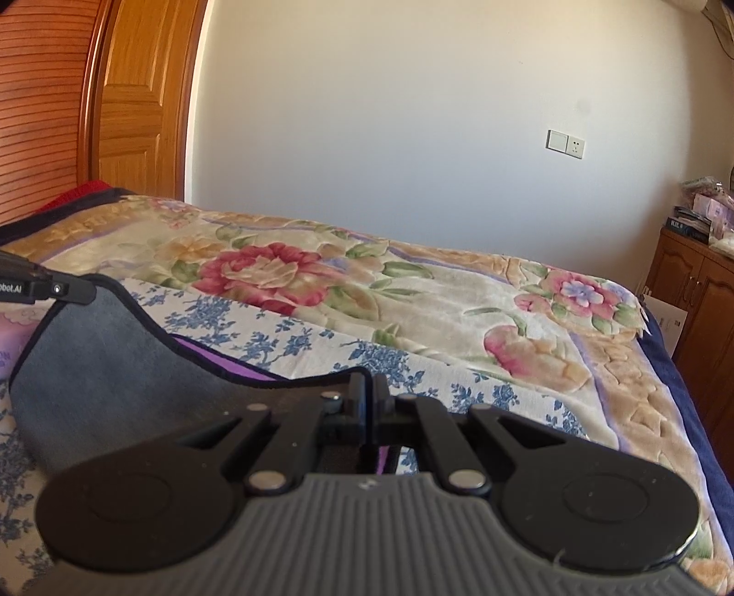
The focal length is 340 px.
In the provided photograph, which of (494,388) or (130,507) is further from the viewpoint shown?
(494,388)

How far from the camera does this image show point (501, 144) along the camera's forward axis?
1.26 meters

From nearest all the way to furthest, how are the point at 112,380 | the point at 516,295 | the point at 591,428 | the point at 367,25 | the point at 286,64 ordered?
1. the point at 112,380
2. the point at 591,428
3. the point at 516,295
4. the point at 367,25
5. the point at 286,64

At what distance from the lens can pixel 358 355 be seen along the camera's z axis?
360 millimetres

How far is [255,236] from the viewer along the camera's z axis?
0.74 meters

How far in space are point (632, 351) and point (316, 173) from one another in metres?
1.47

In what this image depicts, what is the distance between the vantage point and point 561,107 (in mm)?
1108

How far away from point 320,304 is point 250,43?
1.69m

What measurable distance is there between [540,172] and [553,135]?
7.32 inches

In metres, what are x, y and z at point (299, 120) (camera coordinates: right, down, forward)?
(-0.336, -0.869, 1.459)

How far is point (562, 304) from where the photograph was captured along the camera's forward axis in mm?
602

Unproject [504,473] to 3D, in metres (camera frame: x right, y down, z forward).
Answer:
(0.029, 0.036, 0.061)

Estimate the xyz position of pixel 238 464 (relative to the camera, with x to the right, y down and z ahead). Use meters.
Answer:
(-0.028, 0.035, 0.063)

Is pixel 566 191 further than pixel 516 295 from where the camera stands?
Yes

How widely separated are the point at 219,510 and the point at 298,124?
1.71m

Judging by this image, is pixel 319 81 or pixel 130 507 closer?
pixel 130 507

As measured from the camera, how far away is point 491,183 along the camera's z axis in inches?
52.74

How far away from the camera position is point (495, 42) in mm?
1073

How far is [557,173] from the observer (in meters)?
1.23

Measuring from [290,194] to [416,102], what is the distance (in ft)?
2.49

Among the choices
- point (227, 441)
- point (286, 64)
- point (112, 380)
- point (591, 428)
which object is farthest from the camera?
point (286, 64)

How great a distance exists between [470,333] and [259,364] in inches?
11.58

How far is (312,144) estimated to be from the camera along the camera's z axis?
1490mm
